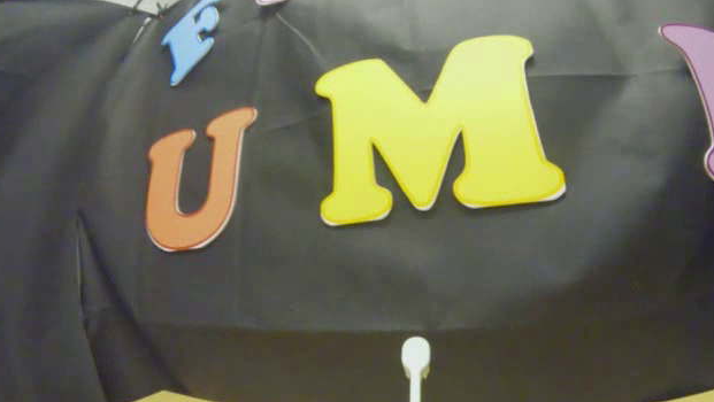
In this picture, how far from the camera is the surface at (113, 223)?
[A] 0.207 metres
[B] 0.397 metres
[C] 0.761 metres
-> [C] 0.761 metres
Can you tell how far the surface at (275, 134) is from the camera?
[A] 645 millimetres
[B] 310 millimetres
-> [A] 645 millimetres
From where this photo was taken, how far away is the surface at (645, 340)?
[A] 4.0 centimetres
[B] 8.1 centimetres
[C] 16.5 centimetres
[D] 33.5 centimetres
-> [D] 33.5 centimetres
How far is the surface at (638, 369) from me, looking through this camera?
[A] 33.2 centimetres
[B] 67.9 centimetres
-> [A] 33.2 centimetres
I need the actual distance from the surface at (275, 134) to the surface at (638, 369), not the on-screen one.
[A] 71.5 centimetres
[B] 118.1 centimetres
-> [A] 71.5 centimetres
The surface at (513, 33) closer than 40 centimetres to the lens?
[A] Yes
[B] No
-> [B] No
